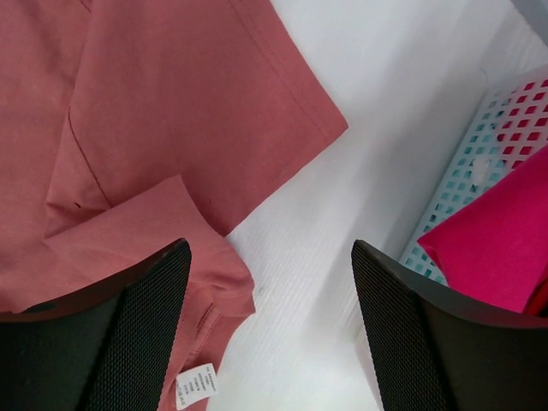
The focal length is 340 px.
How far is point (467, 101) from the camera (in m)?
0.288
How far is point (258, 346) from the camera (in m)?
0.279
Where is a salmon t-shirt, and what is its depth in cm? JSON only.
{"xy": [157, 116], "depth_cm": 20.6}
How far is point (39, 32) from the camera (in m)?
0.176
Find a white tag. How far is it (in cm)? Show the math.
Location: (197, 384)
Edges: (176, 393), (216, 376)
Size in the image = √((216 - 176)² + (393 - 376)²) = 43 px
Actual size ≈ 3.2 cm
Depth = focal length · actual size / size in the image = 340 · 3.2 / 43 = 25.3 cm
